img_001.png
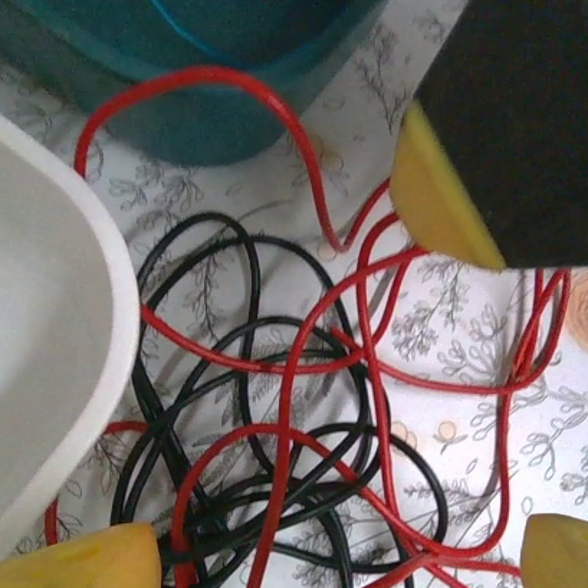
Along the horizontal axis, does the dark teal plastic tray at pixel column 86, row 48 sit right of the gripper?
no
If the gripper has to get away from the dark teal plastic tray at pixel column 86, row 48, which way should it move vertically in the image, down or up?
down
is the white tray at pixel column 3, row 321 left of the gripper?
yes
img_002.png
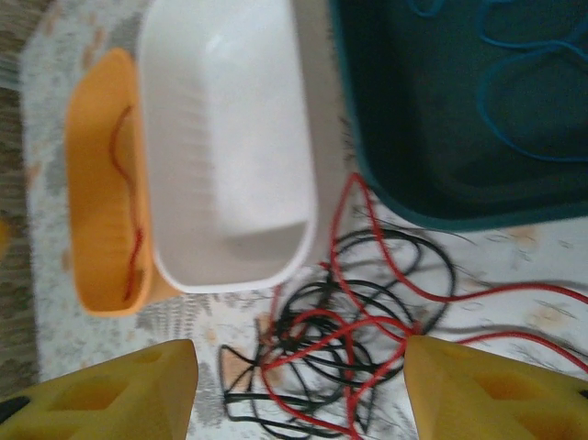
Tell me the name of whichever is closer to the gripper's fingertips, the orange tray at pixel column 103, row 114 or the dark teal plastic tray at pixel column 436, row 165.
the dark teal plastic tray
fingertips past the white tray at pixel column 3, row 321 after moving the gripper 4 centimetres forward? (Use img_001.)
no
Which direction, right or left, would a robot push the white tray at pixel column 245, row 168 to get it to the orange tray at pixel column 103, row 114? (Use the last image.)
left
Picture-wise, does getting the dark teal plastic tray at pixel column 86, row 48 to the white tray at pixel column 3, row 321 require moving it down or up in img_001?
down
